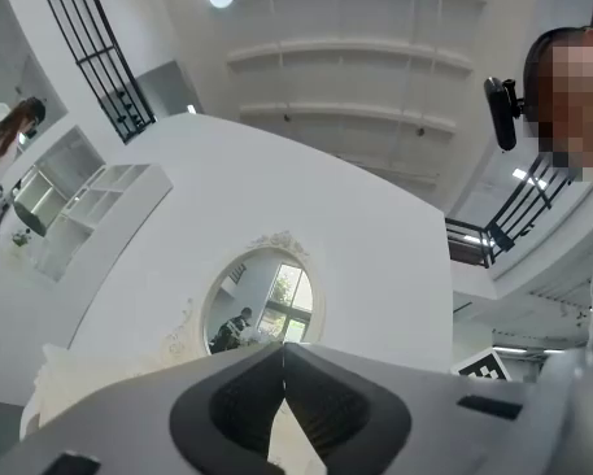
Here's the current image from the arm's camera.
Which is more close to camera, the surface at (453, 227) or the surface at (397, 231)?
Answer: the surface at (397, 231)
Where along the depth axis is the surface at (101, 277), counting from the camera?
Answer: 35.2 in
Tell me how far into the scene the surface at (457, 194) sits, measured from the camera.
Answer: 151.4 in
